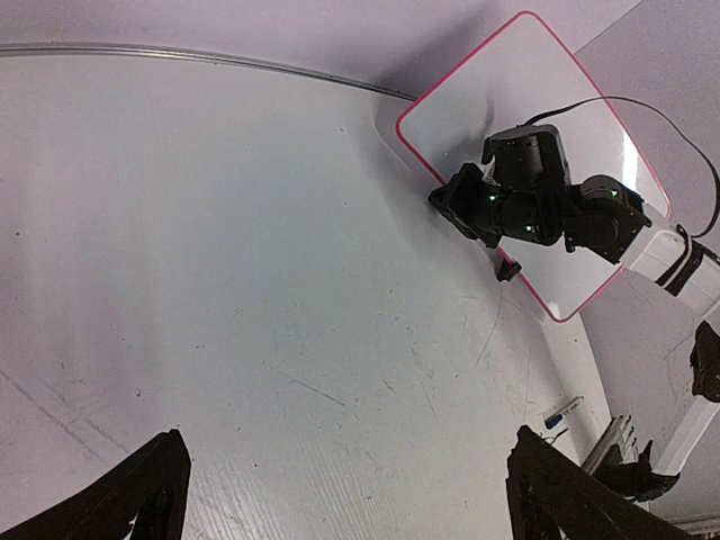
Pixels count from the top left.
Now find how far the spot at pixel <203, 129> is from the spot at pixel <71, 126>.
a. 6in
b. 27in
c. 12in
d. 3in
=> a
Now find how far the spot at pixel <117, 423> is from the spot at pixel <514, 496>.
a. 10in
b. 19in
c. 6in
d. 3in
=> a
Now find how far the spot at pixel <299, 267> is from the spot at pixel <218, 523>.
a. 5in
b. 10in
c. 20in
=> b
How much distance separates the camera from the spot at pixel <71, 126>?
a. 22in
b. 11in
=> b
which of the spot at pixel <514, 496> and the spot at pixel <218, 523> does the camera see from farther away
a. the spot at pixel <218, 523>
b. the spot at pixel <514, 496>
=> a
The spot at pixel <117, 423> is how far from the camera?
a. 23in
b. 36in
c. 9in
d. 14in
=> c
